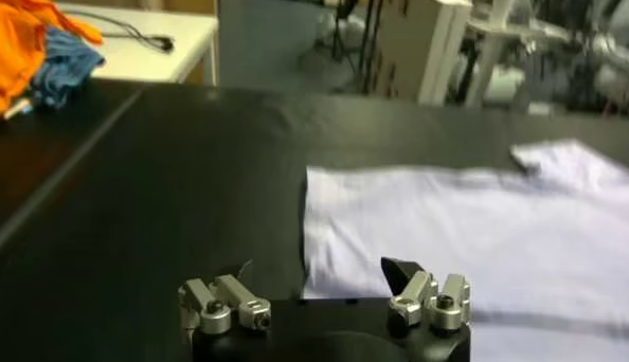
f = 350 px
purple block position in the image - can't see any purple block
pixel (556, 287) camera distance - 346 millimeters
